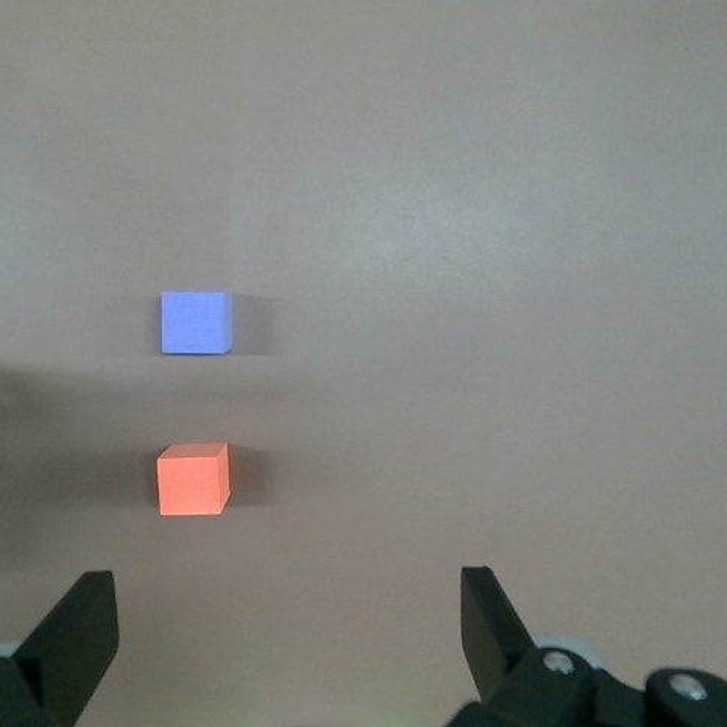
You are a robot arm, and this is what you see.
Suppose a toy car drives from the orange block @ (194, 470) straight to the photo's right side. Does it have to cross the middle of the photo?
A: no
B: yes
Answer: B
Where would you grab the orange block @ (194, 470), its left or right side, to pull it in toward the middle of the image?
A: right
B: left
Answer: A
